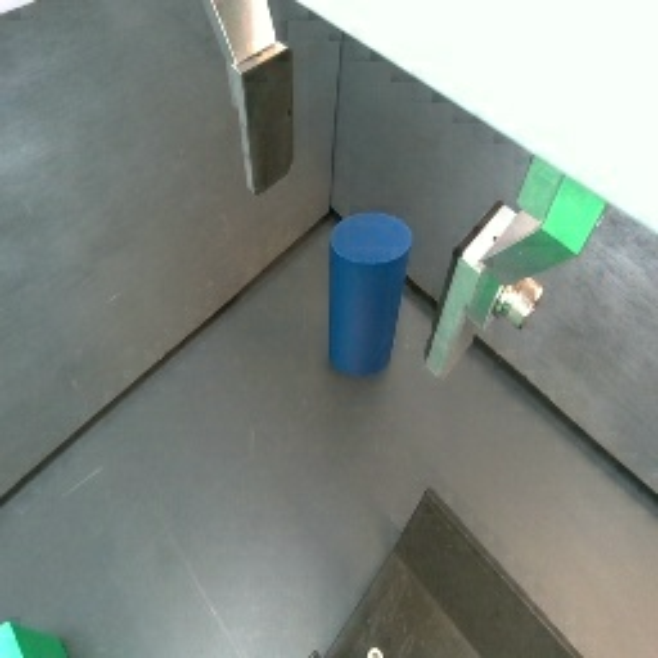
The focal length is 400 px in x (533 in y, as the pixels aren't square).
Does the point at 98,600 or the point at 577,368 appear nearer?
the point at 98,600

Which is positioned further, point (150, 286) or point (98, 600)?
point (150, 286)

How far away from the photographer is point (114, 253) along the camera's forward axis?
12.13 inches

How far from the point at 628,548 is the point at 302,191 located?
0.332m

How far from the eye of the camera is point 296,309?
0.362 meters

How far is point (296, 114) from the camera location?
1.236 feet

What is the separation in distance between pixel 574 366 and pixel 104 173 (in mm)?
371

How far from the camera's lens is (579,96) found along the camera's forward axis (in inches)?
2.50

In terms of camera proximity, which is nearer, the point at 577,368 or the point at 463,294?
the point at 463,294

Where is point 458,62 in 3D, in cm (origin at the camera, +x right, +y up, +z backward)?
(2.6, 3.8, -7.4)

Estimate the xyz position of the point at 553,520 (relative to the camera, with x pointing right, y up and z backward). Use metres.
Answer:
(0.161, -0.098, -0.276)

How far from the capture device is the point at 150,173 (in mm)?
319

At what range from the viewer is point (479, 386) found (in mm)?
325

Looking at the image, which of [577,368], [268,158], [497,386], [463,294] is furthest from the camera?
[497,386]

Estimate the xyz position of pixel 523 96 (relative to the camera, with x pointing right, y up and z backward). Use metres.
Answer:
(0.035, 0.031, -0.069)

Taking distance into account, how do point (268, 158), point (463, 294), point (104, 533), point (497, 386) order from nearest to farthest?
point (463, 294)
point (268, 158)
point (104, 533)
point (497, 386)

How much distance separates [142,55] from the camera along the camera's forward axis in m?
0.312

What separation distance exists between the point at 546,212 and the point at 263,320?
0.935 ft

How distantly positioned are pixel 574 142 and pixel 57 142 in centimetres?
33.0

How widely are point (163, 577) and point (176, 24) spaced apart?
0.315 meters

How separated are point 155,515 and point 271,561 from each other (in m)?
0.086

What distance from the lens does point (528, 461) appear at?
0.296 metres

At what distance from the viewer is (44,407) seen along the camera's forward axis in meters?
0.289
